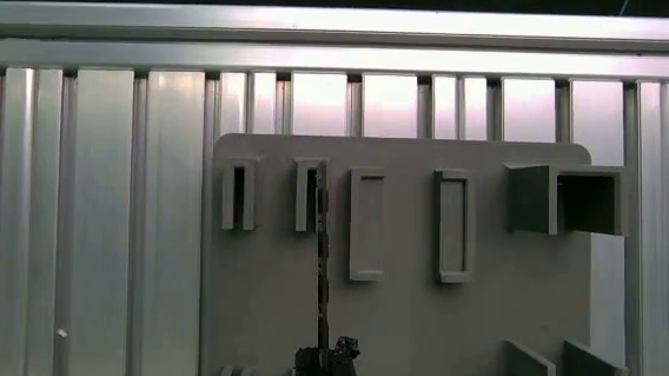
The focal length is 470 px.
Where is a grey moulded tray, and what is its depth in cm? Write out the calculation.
Position in the image: (461, 261)
Opposite edges: (204, 281), (589, 292)
Apparent size = sqrt((589 - 204)^2 + (292 - 281)^2) = 385 px
Real size: about 21.0 cm
Depth = focal length * real size / apparent size = 470 * 21.0 / 385 = 25.6 cm
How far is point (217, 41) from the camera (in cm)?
26.0
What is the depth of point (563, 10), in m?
1.113
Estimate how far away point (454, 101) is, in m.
0.262
